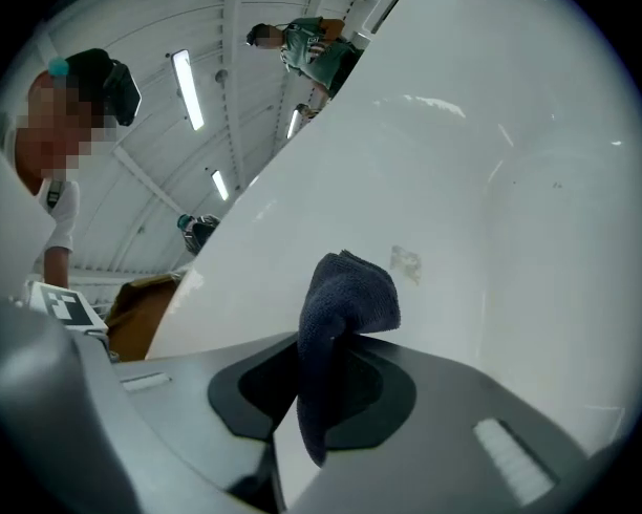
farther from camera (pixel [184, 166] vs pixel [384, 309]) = pixel [184, 166]
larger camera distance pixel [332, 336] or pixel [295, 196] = pixel [295, 196]
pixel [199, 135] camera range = 77.1 in
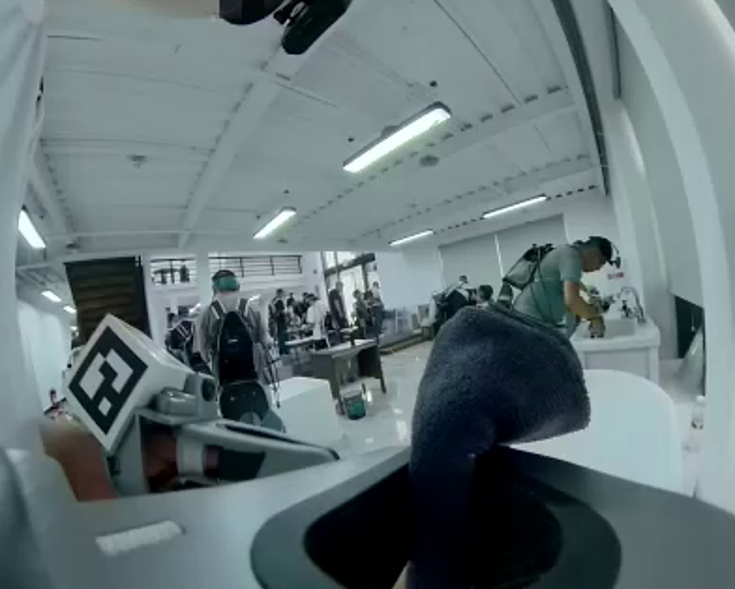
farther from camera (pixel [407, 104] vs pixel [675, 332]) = pixel [407, 104]
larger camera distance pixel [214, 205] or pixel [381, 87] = pixel [214, 205]
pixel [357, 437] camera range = 106.6 in
